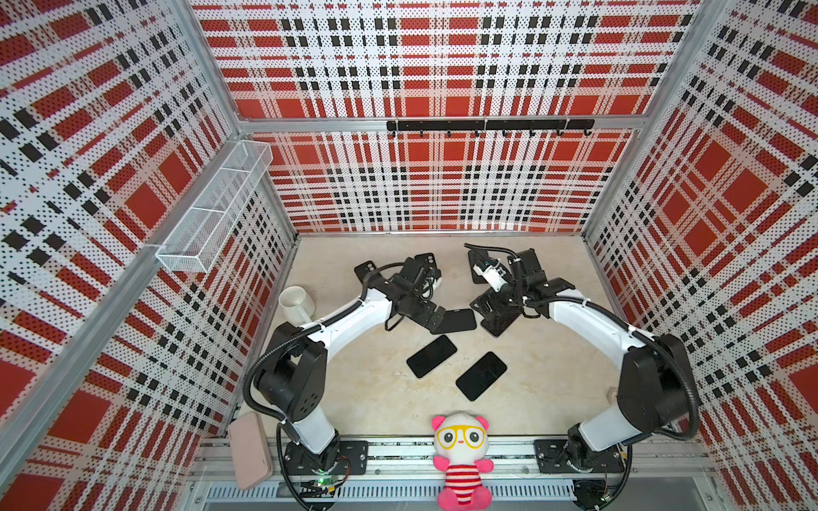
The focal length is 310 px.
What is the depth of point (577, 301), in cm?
57.3
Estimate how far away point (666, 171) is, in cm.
87.0
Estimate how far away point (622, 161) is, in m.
1.01
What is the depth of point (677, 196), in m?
0.83
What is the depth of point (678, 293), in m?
0.83
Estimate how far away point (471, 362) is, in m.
0.91
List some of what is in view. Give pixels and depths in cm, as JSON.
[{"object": "black phone", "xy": [442, 348], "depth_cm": 93.0}, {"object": "pink panda plush toy", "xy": [462, 440], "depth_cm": 70.4}, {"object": "black phone", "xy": [484, 373], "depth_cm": 87.7}]
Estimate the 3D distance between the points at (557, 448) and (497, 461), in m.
0.15
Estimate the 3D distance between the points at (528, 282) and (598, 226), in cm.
69.2
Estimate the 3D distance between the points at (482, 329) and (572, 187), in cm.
61.1
